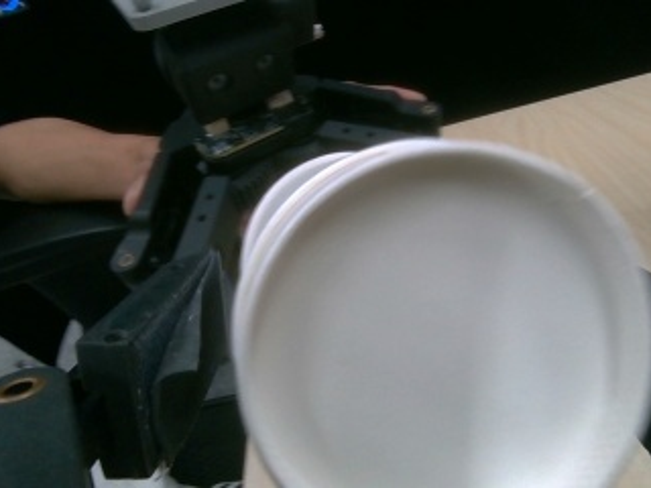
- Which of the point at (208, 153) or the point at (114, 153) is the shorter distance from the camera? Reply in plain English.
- In this photo, of the point at (208, 153) and the point at (114, 153), the one closer to the camera is the point at (208, 153).
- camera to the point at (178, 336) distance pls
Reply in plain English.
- From the viewpoint of this photo, the point at (178, 336) is 7.4 cm away.
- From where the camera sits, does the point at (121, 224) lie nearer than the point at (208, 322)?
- No.
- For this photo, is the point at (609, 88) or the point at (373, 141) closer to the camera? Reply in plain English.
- Of the point at (609, 88) and the point at (373, 141), the lower depth value goes to the point at (373, 141).
